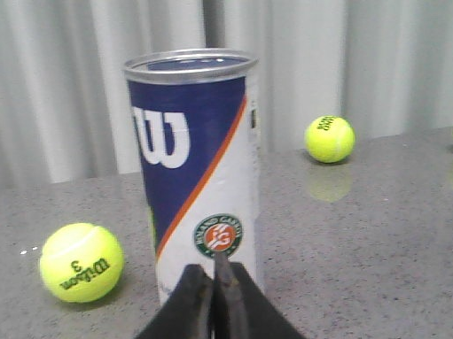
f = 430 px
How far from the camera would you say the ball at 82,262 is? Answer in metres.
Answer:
Estimated at 0.347 m.
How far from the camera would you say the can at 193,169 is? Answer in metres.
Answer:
It's 0.226 m away.
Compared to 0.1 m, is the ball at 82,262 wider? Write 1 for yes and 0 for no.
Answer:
0
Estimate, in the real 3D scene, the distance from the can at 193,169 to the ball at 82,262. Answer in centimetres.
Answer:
Somewhere around 16.8 cm.
